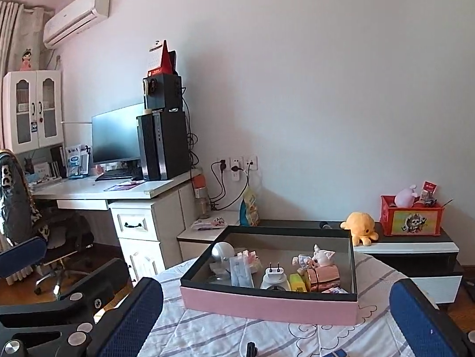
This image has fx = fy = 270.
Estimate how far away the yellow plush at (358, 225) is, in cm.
137.2
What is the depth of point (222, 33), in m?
1.41
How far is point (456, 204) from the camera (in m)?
1.42
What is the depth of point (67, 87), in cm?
175.7
